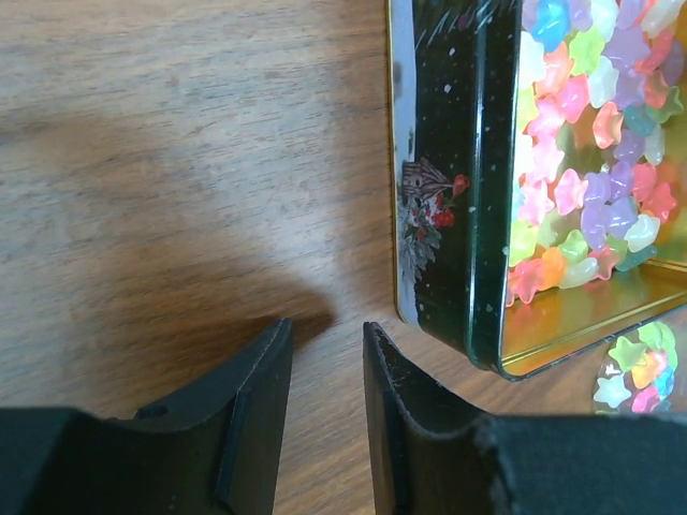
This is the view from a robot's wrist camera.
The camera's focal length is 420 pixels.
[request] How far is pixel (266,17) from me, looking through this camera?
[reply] 0.126 metres
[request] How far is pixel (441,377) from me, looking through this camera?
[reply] 0.196 metres
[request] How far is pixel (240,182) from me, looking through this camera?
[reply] 0.133 metres
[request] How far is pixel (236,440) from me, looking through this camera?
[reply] 0.072 metres
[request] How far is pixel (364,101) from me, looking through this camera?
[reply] 0.147 metres
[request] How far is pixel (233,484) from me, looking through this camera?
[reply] 0.069 metres
